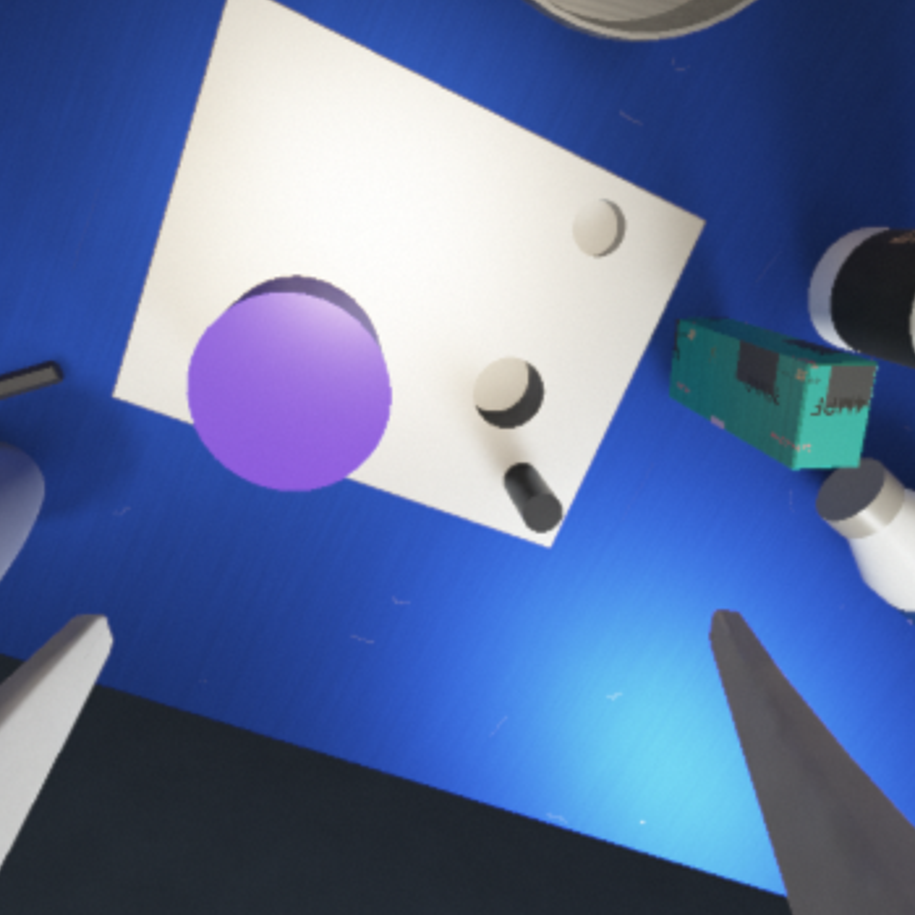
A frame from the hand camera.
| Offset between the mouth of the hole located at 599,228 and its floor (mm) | 8 millimeters |
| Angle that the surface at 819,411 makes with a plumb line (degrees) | 90° |
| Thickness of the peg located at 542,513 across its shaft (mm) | 13 millimeters |
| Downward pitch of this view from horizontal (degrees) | 71° |
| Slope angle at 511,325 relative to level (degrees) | 0° |
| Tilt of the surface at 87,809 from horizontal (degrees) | 90° |
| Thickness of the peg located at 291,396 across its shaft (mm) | 49 millimeters |
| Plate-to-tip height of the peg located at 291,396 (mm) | 50 millimeters |
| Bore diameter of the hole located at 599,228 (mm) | 17 millimeters |
